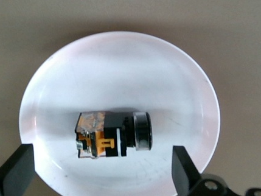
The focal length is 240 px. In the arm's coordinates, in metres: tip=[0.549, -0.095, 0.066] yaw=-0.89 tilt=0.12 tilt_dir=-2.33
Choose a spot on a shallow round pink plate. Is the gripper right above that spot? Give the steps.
Shallow round pink plate: pixel (106, 64)
Going straight down, the gripper lands at: (106, 122)
Error right in the image ≈ 0.000 m
Error up in the image ≈ 0.046 m
Image right, in the arm's axes = (cos(yaw), sin(yaw)) = (cos(-0.89), sin(-0.89)) = (0.629, -0.777)
Image up, in the arm's axes = (-sin(yaw), cos(yaw)) = (0.777, 0.629)
Move = error right · image right + error up · image up = 0.000 · (0.629, -0.777) + 0.046 · (0.777, 0.629) = (0.036, 0.029) m
Goal = tip + move = (0.549, -0.095) + (0.036, 0.029) = (0.585, -0.066) m
Length of the move = √(0.036² + 0.029²) = 0.046 m
Lined up (within 0.02 m)? 0.046 ≥ 0.02, so no
